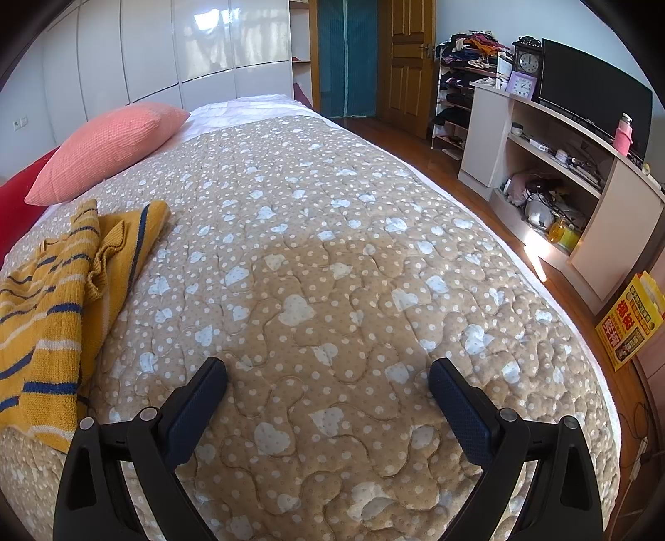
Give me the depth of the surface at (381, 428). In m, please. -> approx. 0.093 m
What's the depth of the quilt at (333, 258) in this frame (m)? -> approx. 0.157 m
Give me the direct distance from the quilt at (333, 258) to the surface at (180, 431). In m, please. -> approx. 0.125 m
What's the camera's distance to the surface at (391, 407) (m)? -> approx. 0.099 m
